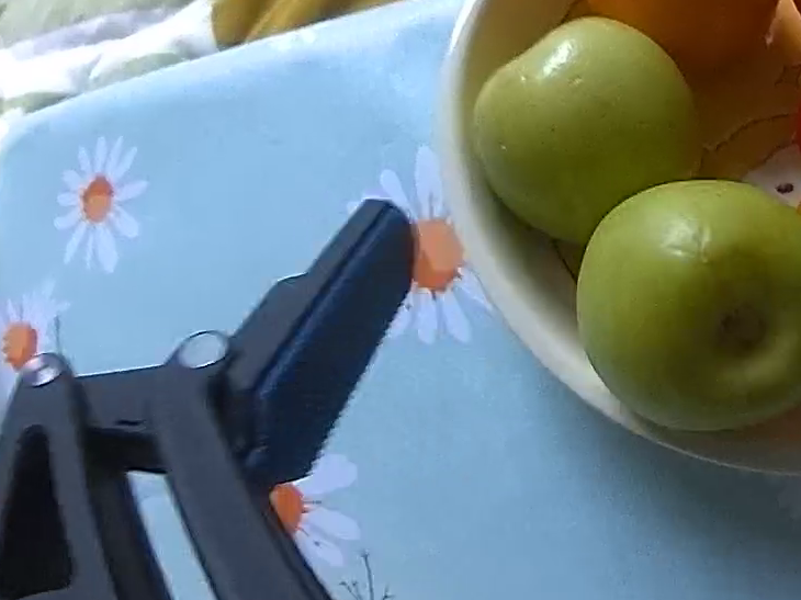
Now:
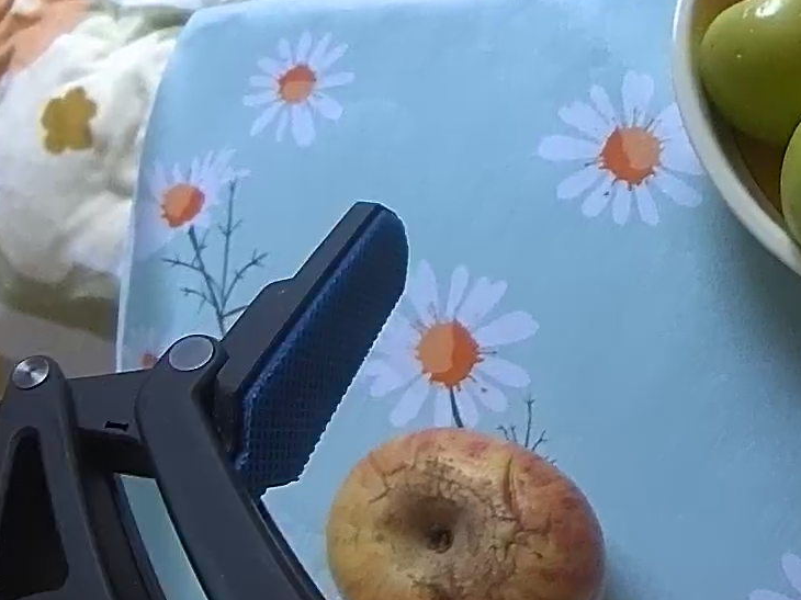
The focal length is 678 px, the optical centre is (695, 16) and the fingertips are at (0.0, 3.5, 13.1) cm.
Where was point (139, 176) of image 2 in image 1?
out of view
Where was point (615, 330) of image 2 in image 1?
[440, 474]
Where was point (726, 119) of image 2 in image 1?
[516, 215]
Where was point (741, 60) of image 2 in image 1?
[506, 152]
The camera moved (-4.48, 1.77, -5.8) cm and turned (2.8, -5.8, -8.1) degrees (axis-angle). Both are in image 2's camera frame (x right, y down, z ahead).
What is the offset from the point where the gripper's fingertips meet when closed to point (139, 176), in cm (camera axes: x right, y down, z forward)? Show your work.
In image 1: out of view, so can't triangulate
Depth by eye ≈ 19.9 cm
Right of the camera ≈ -22.4 cm
Down from the camera ≈ 6.5 cm
Offset = (right, down, depth) − fingertips = (-22.4, 6.5, 19.9) − (0.0, 3.5, 13.1) = (-22.4, 3.0, 6.8) cm
If I closed now, would that point be between the fingertips? no
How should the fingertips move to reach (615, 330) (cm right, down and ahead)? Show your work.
In image 1: (440, 474)
Lens distortion: too large to triangulate
Depth by eye ≈ 19.9 cm
Right of the camera ≈ -2.6 cm
Down from the camera ≈ 10.1 cm
Offset = (right, down, depth) − fingertips = (-2.6, 10.1, 19.9) − (0.0, 3.5, 13.1) = (-2.6, 6.6, 6.8) cm
If I closed now, would that point be between the fingertips? no
